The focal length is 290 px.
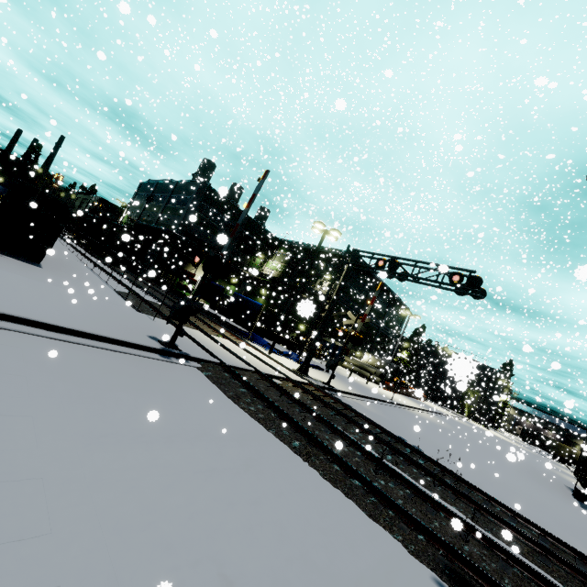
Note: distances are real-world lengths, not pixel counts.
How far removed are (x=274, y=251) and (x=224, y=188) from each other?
45.7 meters

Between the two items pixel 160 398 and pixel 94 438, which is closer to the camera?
pixel 94 438

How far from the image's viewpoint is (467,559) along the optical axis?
5.57 meters

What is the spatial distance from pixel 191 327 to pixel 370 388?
65.7 feet

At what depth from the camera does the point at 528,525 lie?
9.70m

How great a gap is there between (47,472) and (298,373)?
50.0ft

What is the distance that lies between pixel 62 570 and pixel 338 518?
14.6 ft

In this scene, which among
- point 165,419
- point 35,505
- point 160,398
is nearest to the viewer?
point 35,505

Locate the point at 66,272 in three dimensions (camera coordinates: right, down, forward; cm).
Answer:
(-1433, -130, 1853)

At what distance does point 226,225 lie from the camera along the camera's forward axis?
43.8m

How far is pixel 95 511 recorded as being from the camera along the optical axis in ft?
11.3

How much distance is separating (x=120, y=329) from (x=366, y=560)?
9466 mm

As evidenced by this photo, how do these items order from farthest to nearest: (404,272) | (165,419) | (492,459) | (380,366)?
(380,366) > (492,459) > (404,272) > (165,419)

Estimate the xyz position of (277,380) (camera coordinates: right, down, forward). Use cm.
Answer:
(-80, 432, 1463)

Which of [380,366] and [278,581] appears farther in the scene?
[380,366]

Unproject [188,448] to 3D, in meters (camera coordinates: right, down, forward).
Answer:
(-1.98, 2.92, 5.54)

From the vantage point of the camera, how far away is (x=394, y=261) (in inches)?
655

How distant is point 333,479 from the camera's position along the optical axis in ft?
22.7

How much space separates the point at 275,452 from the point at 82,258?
86.3 ft

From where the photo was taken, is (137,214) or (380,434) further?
(137,214)

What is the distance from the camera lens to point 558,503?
1664 cm

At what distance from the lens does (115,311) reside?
12.4m

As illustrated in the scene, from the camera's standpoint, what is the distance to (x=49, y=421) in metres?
4.55
